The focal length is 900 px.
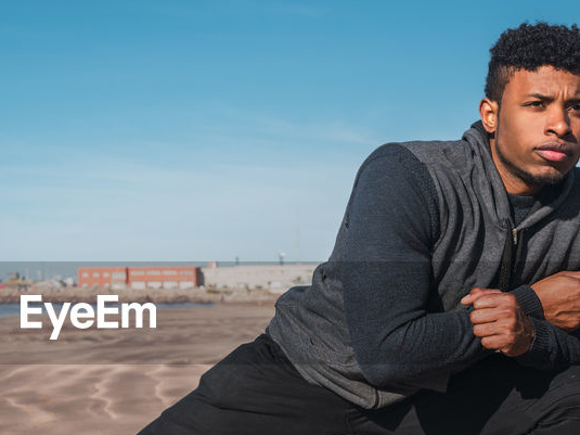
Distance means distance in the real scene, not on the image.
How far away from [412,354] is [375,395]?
247mm

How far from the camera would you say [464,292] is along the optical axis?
260 centimetres

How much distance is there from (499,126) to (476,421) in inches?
33.4

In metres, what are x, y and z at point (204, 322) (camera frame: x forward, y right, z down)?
(20.39, -1.96, 2.41)

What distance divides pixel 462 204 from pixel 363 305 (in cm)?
41

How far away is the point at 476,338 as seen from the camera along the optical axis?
92.8 inches

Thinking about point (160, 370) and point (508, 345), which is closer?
point (508, 345)

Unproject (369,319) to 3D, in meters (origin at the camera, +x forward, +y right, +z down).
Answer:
(2.37, 0.21, 0.27)

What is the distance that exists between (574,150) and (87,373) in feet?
26.8

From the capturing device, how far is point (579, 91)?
8.40 ft

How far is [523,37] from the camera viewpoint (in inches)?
103

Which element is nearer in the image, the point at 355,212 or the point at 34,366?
the point at 355,212

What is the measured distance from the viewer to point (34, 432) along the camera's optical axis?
240 inches

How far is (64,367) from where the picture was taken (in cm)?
1059

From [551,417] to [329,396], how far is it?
2.08 ft

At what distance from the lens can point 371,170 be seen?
2.52 metres

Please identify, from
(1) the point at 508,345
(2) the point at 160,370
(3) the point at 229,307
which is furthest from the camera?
(3) the point at 229,307

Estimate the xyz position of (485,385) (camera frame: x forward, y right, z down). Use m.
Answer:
(2.65, 0.56, 0.49)

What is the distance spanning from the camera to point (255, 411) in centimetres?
257

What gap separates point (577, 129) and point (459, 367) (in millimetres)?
730

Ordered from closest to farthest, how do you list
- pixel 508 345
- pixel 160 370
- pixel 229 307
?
pixel 508 345
pixel 160 370
pixel 229 307

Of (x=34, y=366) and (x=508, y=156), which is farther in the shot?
(x=34, y=366)

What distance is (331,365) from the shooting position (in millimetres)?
2508
